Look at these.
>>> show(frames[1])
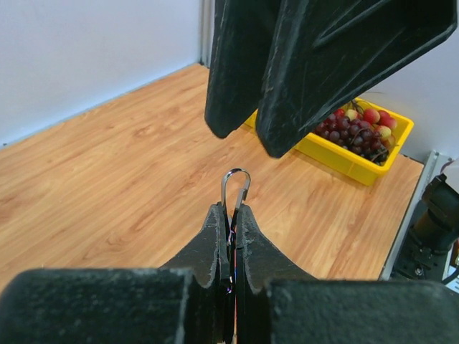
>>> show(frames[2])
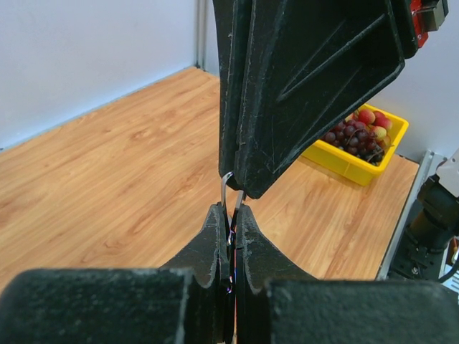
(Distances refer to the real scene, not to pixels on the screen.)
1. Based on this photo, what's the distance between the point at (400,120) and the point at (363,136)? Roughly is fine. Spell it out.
Sixteen centimetres.
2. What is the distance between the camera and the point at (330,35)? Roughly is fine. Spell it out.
Eleven centimetres.
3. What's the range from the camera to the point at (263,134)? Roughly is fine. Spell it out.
Eleven centimetres.
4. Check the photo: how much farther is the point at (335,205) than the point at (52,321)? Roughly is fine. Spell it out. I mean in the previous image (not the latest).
Fifty-six centimetres.
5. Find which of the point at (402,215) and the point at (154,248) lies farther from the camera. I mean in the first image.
The point at (402,215).
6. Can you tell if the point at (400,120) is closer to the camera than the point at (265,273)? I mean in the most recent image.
No.
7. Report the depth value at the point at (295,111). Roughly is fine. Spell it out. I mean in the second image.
Eleven centimetres.
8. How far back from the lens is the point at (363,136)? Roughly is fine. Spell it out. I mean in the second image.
Sixty-five centimetres.
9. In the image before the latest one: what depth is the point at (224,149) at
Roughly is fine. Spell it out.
Sixty-nine centimetres.
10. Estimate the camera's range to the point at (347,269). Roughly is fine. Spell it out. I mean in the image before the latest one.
Forty-nine centimetres.
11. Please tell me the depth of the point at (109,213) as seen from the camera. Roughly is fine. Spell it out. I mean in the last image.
Fifty-four centimetres.
